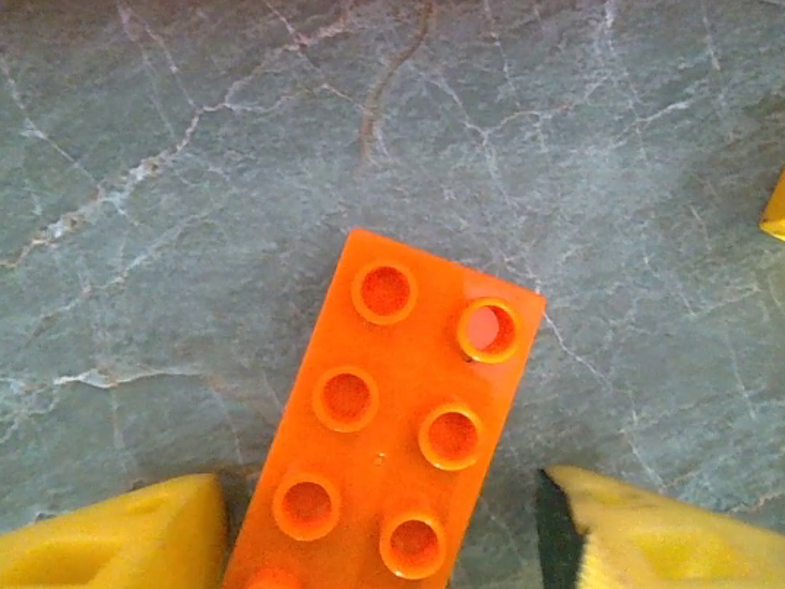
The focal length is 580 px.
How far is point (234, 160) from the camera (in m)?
0.10
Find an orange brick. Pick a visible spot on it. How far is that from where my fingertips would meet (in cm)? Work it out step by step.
Where the fingertips would meet: at (384, 499), depth ≈ 9.4 cm
Orange brick: at (353, 529), depth ≈ 7.8 cm
Forward = object depth − fingertip depth = 7.8 − 9.4 = -1.6 cm
Right of the fingertips ≈ -0.5 cm
Down from the fingertips ≈ -0.1 cm
Distance = √(forward² + right² + down²) = √((-1.6)² + (-0.5)² + (-0.1)²) = 1.7 cm
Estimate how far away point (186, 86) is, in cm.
9.6
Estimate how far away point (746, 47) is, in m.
0.10
